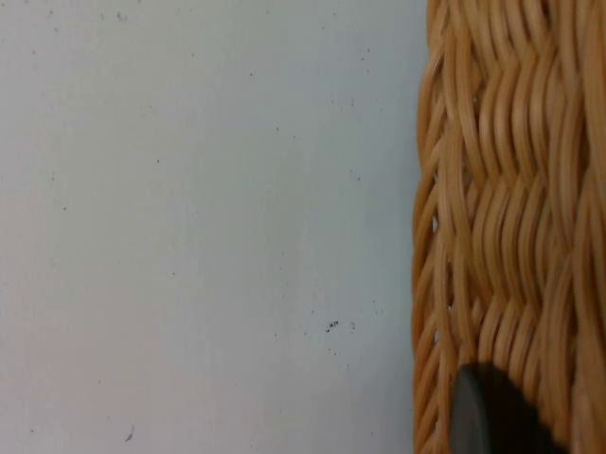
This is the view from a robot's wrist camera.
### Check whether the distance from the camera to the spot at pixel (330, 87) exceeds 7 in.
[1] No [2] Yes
[2] Yes

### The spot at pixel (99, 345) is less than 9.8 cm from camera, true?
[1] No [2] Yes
[1] No

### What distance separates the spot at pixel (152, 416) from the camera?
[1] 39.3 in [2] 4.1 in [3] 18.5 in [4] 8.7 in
[4] 8.7 in

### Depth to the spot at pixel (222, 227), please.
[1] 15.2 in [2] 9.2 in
[2] 9.2 in

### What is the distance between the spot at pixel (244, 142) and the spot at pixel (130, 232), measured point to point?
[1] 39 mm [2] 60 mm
[2] 60 mm

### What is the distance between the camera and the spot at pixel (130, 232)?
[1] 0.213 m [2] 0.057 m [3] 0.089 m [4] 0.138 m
[1] 0.213 m

